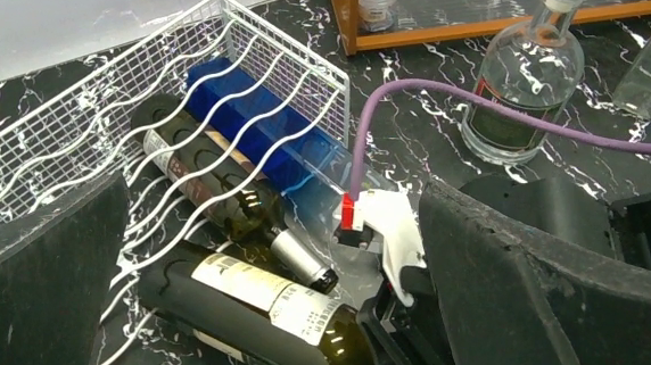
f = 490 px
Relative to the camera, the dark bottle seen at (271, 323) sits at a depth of three hundred eighty-seven millimetres.
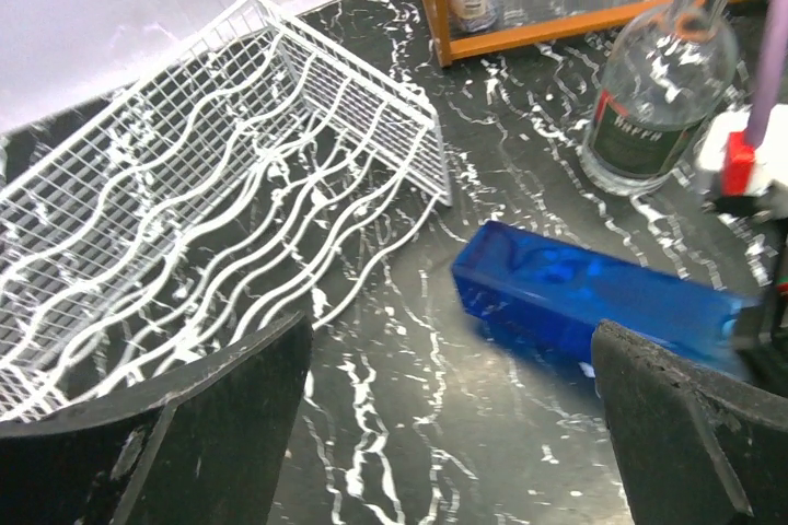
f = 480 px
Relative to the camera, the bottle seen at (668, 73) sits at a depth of three hundred thirty-nine millimetres.
